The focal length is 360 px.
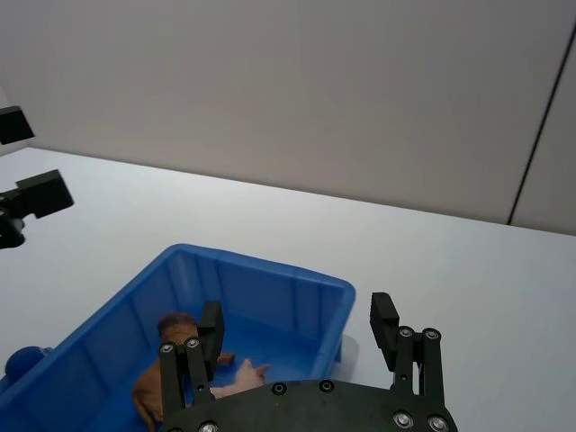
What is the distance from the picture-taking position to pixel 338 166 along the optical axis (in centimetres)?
52.7

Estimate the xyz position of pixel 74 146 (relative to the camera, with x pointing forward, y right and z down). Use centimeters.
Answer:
(74.6, -45.2, -14.9)

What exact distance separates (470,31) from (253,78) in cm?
27.7

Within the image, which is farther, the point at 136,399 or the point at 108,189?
the point at 108,189

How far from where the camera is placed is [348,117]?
0.48m

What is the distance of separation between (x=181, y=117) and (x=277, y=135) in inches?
6.94

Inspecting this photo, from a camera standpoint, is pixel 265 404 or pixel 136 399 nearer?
pixel 265 404

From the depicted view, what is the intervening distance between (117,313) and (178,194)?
31.1cm

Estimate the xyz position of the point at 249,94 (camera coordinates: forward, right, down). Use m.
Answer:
(0.521, -0.055, -0.179)

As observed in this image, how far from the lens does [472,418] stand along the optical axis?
10.38 inches

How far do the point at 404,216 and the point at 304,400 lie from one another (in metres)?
0.41

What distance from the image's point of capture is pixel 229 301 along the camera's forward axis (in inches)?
13.33

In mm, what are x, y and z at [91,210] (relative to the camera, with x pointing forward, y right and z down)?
(539, -299, -10)

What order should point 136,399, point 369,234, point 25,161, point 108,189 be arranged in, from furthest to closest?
point 25,161 > point 108,189 > point 369,234 > point 136,399

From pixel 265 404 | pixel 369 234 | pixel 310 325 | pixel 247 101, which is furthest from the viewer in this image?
pixel 247 101

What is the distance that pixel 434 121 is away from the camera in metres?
0.44

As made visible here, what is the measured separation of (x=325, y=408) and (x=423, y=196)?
441mm

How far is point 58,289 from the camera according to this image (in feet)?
1.33

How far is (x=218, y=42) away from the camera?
498mm

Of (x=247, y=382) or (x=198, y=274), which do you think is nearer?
(x=247, y=382)

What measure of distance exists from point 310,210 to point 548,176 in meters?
0.30

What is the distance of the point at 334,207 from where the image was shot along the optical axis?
0.52 metres

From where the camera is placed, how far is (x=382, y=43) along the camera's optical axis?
1.379 ft
